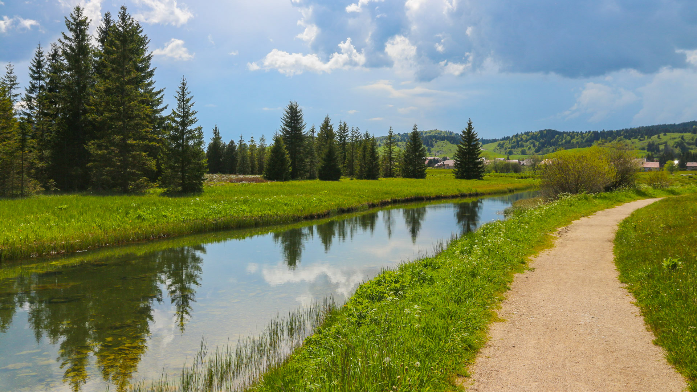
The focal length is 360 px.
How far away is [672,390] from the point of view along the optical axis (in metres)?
4.39

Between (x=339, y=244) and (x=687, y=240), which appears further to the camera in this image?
(x=339, y=244)

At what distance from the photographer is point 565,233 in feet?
52.3

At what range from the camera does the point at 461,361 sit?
527cm

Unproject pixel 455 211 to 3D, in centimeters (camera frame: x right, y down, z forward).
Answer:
(993, 140, 3319)

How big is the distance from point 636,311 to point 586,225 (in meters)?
12.4

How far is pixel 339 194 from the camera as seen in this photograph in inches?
1427

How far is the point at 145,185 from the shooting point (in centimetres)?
3350

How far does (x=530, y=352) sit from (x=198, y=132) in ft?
113

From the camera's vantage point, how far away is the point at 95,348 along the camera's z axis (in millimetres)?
7488

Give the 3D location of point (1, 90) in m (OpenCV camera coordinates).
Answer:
(-28.31, -8.57, 29.05)

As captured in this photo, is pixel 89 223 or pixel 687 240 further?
pixel 89 223

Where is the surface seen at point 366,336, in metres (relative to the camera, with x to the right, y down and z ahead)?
(0.30, 2.38, 6.05)

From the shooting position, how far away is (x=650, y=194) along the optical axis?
35.3 metres

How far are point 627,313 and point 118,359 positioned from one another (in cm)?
1001

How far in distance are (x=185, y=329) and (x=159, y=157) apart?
98.5ft

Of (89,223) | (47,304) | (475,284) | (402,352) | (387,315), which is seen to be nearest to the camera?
(402,352)

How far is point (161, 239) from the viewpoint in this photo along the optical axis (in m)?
18.4

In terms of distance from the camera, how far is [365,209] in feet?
108

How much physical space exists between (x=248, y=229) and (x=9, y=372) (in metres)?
15.7

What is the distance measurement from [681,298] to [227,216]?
2108 cm

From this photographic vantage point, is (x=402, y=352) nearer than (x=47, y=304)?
Yes

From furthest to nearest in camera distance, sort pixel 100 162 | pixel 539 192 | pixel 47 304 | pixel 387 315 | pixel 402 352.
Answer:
pixel 539 192
pixel 100 162
pixel 47 304
pixel 387 315
pixel 402 352
